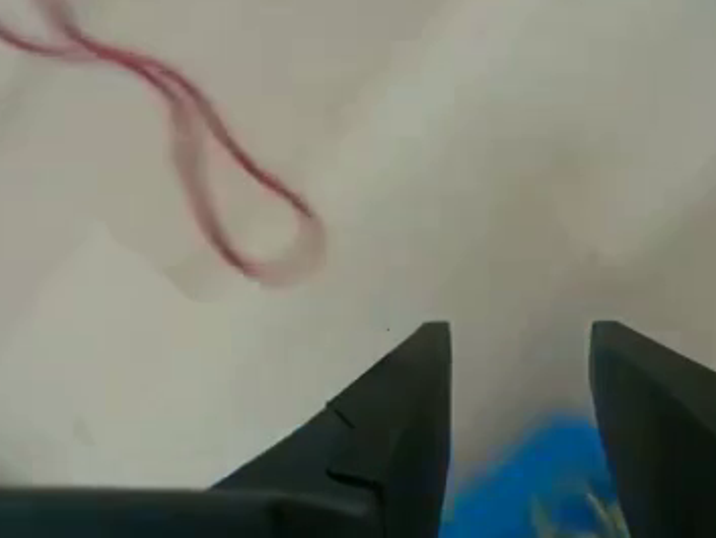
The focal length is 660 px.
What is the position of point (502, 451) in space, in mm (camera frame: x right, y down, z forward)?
(47, 59, 209)

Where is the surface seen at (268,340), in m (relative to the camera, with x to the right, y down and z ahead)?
(-0.028, 0.023, 0.223)

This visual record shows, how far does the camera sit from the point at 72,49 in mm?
223

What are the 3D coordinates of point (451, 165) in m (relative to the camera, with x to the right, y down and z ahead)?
(0.029, -0.032, 0.202)

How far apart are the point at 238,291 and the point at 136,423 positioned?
0.060m

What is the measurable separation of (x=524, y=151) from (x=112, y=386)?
0.159 m

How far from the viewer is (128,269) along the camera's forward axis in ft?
0.756

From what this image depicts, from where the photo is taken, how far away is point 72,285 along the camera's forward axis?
23.6cm

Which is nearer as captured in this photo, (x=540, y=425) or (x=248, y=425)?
(x=540, y=425)

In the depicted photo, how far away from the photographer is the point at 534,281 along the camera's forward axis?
0.201m

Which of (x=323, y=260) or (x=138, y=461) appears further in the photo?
(x=138, y=461)

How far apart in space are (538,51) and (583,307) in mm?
80

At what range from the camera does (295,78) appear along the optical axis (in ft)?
0.683

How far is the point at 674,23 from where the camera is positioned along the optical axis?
0.180 m

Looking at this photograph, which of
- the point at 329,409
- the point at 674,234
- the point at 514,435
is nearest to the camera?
the point at 329,409

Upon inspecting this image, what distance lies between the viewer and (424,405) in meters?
0.078

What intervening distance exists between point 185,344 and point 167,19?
0.343 ft

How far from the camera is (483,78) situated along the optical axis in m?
0.195

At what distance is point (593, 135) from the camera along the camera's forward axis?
0.190 meters

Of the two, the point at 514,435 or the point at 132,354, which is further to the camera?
the point at 132,354

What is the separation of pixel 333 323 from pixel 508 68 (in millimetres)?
98

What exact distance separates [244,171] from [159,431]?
0.094 m

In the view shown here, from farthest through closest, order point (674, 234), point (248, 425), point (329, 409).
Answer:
point (248, 425)
point (674, 234)
point (329, 409)
